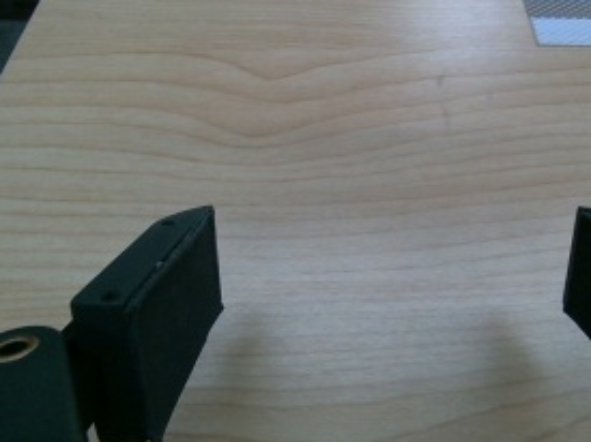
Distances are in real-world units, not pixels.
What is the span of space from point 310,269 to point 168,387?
0.181 ft

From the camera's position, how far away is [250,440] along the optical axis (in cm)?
10.6

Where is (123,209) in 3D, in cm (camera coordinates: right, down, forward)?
(-4.8, -0.3, 13.8)

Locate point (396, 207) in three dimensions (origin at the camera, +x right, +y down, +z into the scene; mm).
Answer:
(29, -4, 130)

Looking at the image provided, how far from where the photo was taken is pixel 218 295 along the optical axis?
0.340 ft

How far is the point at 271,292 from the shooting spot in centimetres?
12.2

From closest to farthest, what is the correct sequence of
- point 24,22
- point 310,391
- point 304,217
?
point 310,391, point 304,217, point 24,22

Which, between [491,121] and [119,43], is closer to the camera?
[491,121]

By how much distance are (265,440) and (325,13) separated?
5.65 inches

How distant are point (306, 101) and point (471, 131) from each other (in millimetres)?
54

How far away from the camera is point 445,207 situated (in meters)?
0.128

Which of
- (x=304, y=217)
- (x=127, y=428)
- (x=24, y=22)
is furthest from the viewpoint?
(x=24, y=22)

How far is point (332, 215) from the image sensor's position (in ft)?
0.429

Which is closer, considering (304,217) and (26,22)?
(304,217)

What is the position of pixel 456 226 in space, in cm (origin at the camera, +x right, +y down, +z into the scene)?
(4.5, 0.2, 12.5)

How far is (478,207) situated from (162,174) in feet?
0.303

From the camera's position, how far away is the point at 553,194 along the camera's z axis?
0.127m

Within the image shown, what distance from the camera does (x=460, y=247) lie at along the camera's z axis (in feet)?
0.401

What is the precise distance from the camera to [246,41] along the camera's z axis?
0.550 feet

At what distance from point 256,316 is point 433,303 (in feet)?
0.146

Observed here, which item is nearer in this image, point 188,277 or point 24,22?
point 188,277

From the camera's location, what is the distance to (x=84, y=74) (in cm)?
16.6

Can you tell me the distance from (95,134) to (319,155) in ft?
0.230
